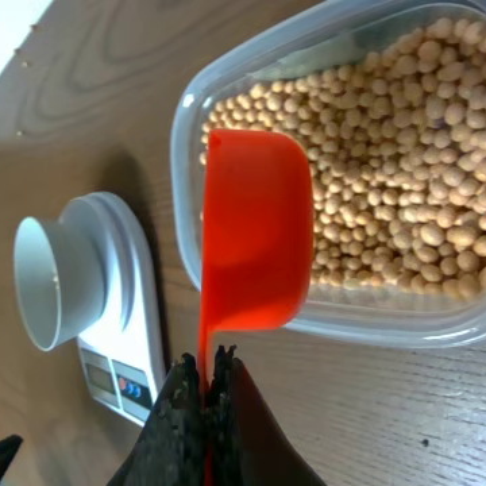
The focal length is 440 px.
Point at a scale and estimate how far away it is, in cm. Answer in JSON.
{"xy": [120, 335], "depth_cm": 39.9}
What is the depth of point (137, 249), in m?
0.371
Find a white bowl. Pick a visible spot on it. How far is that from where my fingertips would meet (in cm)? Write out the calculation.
Where the fingertips would meet: pixel (194, 401), depth ≈ 9.5 cm
White bowl: pixel (57, 262), depth ≈ 34.7 cm
Forward = object depth − fingertip depth = 34.7 − 9.5 = 25.2 cm
Right of the fingertips ≈ -10.9 cm
Down from the fingertips ≈ -1.7 cm
Distance = √(forward² + right² + down²) = √(25.2² + (-10.9)² + (-1.7)²) = 27.5 cm
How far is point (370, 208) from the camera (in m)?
0.170
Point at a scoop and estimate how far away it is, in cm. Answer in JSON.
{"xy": [258, 209], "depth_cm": 10.2}
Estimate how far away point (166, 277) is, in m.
0.375
